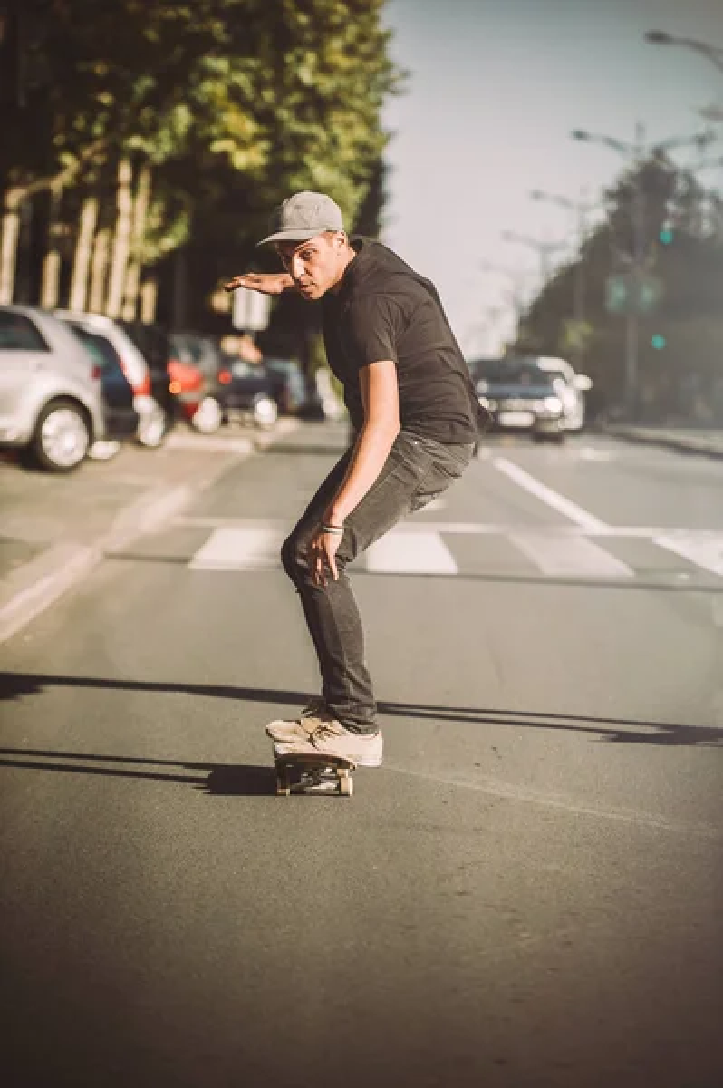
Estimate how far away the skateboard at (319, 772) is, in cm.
659.8
